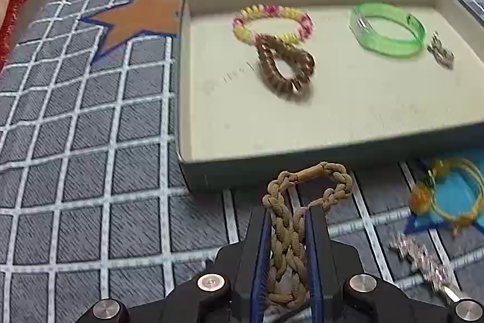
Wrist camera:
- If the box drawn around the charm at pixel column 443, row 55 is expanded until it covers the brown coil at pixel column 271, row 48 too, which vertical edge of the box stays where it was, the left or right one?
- right
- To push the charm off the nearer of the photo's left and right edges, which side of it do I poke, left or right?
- left
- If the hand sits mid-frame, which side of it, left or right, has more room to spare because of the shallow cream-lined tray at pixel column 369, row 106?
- left
